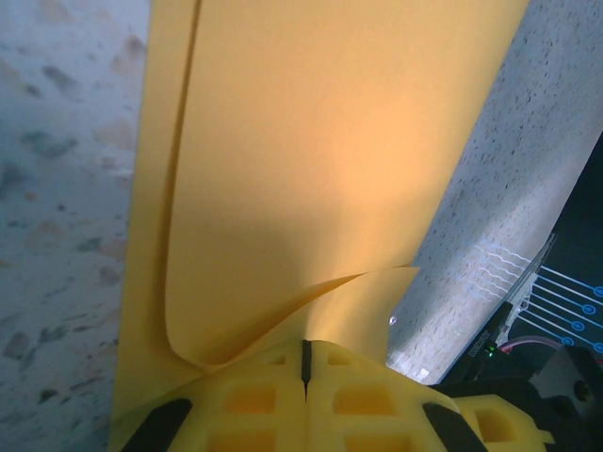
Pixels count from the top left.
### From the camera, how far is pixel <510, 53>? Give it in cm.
11.6 cm from the camera.

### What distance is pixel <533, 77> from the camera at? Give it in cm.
Depth: 14.5 cm.

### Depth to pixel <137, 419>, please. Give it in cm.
I'd say 6.2 cm.

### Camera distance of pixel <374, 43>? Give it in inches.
I'd say 2.6 in.

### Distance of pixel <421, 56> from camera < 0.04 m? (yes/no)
no

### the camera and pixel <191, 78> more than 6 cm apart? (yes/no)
no

